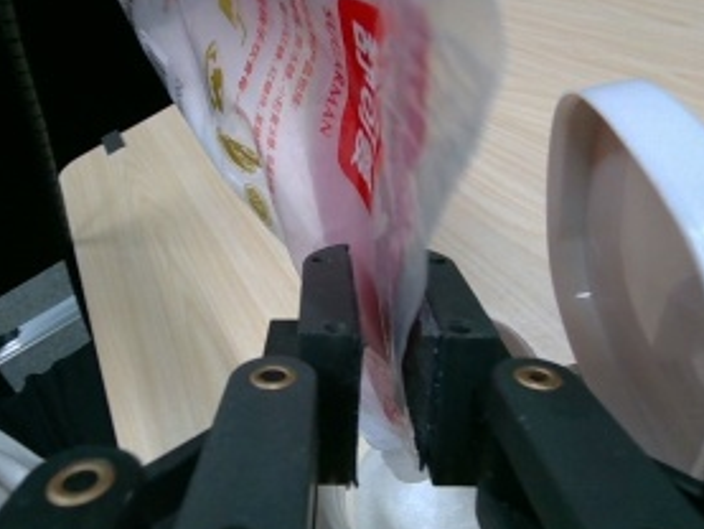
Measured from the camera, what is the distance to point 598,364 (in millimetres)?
141

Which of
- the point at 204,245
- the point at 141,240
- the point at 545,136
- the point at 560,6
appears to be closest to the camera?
the point at 545,136

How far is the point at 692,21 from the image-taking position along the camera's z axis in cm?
41.8

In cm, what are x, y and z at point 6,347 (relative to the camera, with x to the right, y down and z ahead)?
(-87.7, 21.0, 135.2)

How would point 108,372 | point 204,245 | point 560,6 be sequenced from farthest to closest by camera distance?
point 560,6, point 204,245, point 108,372

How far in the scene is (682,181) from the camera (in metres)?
0.082

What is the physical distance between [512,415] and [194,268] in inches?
13.94

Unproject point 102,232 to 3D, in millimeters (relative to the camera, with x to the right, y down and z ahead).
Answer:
(-214, -27, 462)

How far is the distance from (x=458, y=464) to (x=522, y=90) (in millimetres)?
393

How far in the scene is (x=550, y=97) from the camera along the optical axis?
40.5cm

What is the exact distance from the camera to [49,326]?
1.357 metres

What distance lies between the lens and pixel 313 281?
93 mm

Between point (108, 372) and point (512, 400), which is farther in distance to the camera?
point (108, 372)

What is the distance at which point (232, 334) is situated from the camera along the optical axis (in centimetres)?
33.8

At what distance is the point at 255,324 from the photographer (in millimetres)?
339

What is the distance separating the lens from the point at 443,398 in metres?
0.079

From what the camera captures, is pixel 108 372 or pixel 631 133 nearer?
pixel 631 133

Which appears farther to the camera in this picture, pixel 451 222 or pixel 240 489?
pixel 451 222

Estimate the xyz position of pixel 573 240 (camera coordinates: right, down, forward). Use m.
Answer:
(0.058, -0.006, 0.148)

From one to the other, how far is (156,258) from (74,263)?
111mm

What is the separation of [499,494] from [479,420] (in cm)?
1.0

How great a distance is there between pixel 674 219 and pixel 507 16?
0.488 m

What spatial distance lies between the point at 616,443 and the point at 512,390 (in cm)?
1.3
